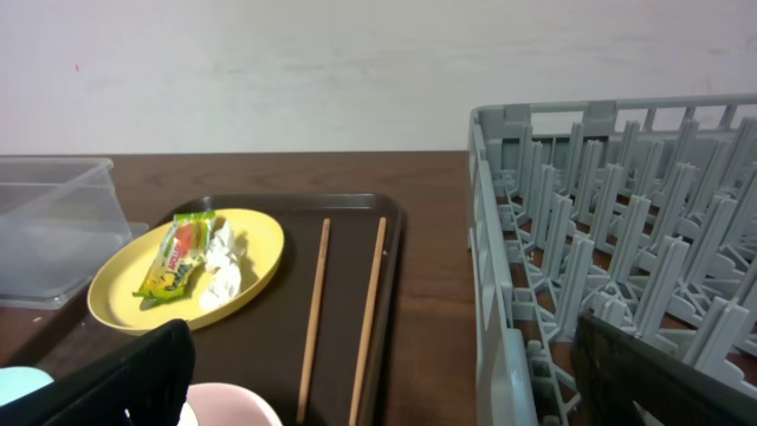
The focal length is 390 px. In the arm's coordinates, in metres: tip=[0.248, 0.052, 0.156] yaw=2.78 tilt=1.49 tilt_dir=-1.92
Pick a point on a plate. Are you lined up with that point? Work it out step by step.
Plate: at (128, 281)
Spot straight below the gripper: below the image
Error right in the image ≈ -0.269 m
Error up in the image ≈ 0.232 m
Image right, in the arm's axes = (cos(yaw), sin(yaw)) = (cos(2.78), sin(2.78)) = (-0.935, 0.354)
Image up, in the arm's axes = (-sin(yaw), cos(yaw)) = (-0.354, -0.935)
Move = error right × image right + error up × image up = -0.269 × (-0.935, 0.354) + 0.232 × (-0.354, -0.935) = (0.169, -0.312) m
Goal = tip + move = (0.248, 0.052) + (0.169, -0.312) = (0.417, -0.260) m
Distance to move = √(0.169² + (-0.312)²) = 0.355 m
Lined up (within 0.02 m)? 0.355 ≥ 0.02, so no
